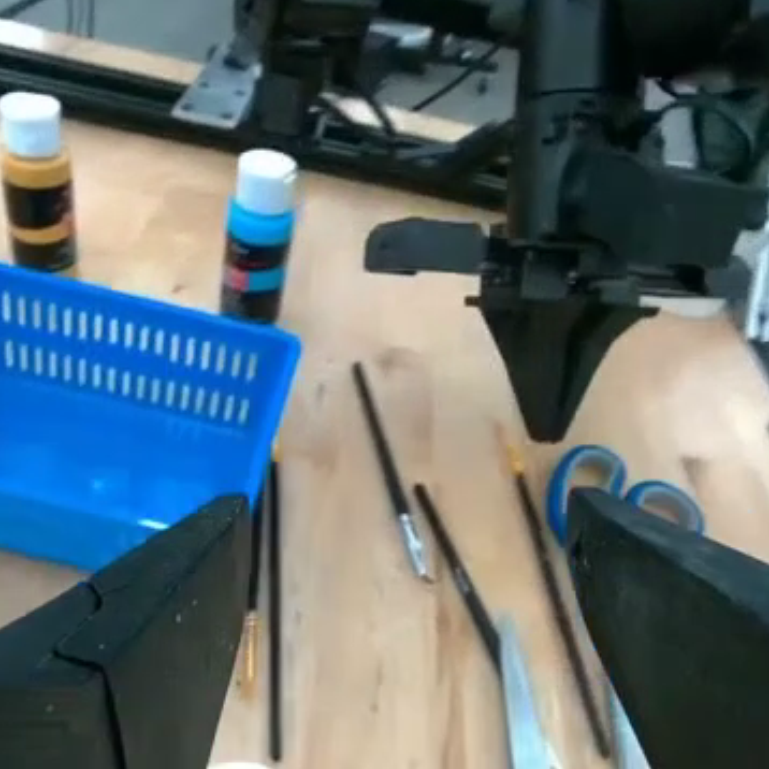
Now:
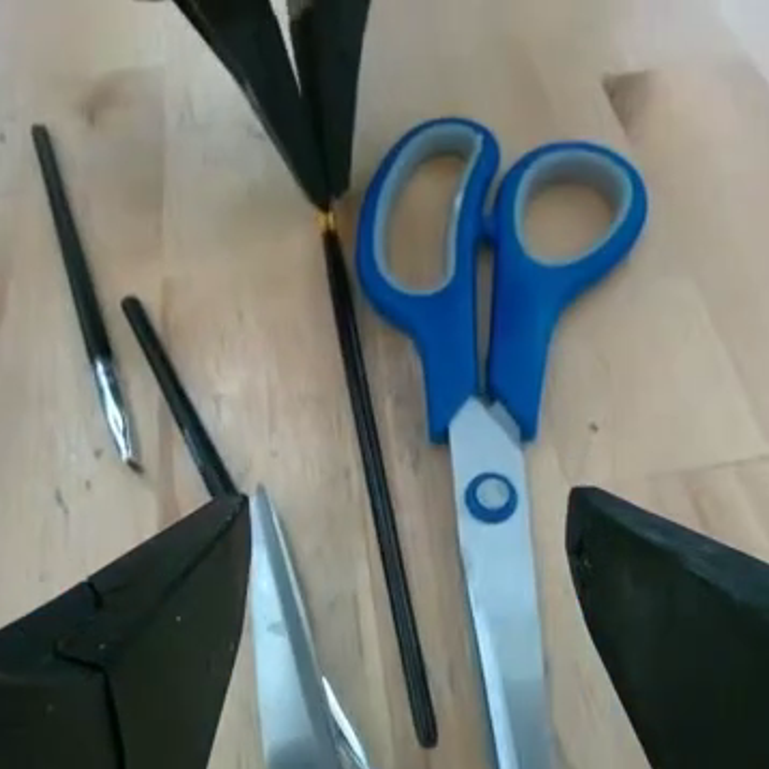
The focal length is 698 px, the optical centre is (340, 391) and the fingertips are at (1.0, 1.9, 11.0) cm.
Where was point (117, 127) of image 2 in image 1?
[400, 380]
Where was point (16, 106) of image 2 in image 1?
[336, 345]
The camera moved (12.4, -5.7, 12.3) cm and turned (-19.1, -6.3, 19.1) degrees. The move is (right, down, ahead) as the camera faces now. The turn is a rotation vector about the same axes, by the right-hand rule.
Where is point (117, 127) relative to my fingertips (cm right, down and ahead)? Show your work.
Match in image 1: (400, 380)
Lens distortion: small
With the camera's turn undone = (400, 380) rotated by (19.1, 6.3, -19.1) degrees = (436, 104)
Shift in x = 436 - 117 = 319 px
Pixels from centre = 436 - 340 = 96 px
Depth = (focal length * move right - pixels from centre * move ahead) / shift = (698 * 12.4 - 96 * 12.3) / 319 = (8655.2 - 1180.8) / 319 = 7474.4 / 319 = 23.4 cm
Right of the camera = (x - centre x) * depth / focal length = (117 - 340) * 23.4 / 698 = -7.5 cm
Down from the camera = (y - centre y) * depth / focal length = (127 - 391) * 23.4 / 698 = -8.9 cm
From the fingertips = (right, down, depth) - fingertips = (-7.5, -8.9, 23.4) - (1.0, 1.9, 11.0) = (-8.5, -10.8, 12.4) cm
Between the fingers? no
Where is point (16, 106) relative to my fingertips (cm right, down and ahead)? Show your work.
Match in image 1: (336, 345)
Lens distortion: small
With the camera's turn undone = (336, 345) rotated by (19.1, 6.3, -19.1) degrees = (358, 91)
Shift in x = 358 - 16 = 342 px
Pixels from centre = 358 - 340 = 18 px
Depth = (focal length * move right - pixels from centre * move ahead) / shift = (698 * 12.4 - 18 * 12.3) / 342 = (8655.2 - 221.4) / 342 = 8433.8 / 342 = 24.7 cm
Right of the camera ~ -11.6 cm
Down from the camera ~ -10.2 cm
From the fingertips = (right, down, depth) - fingertips = (-11.6, -10.2, 24.7) - (1.0, 1.9, 11.0) = (-12.6, -12.1, 13.7) cm
Between the fingers? no
